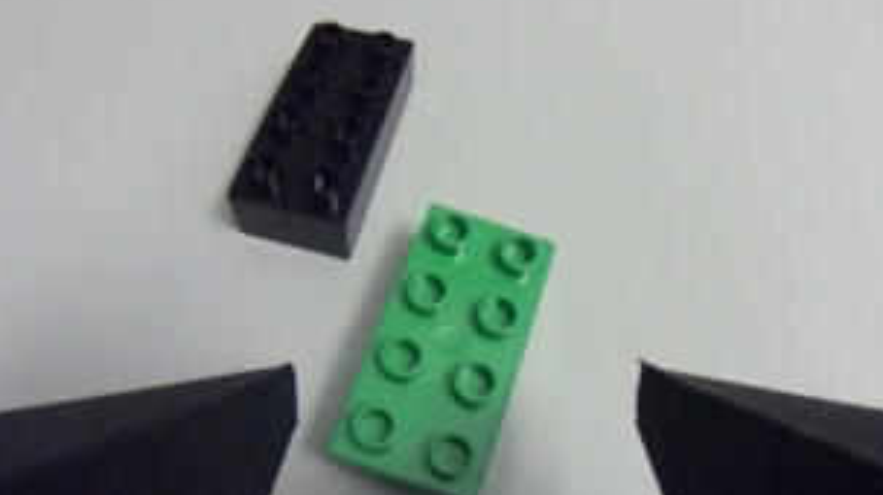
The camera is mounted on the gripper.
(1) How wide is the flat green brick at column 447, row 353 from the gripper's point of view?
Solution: The flat green brick at column 447, row 353: about 31 millimeters.
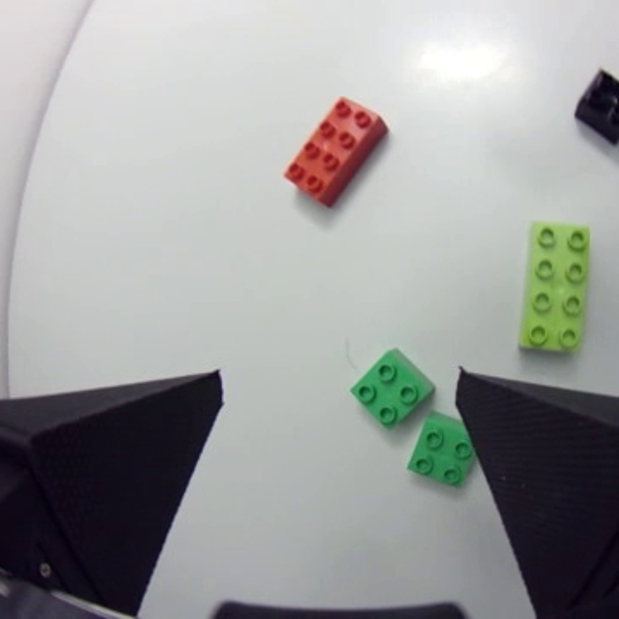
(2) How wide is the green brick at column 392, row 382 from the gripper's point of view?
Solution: The green brick at column 392, row 382: about 35 millimeters.
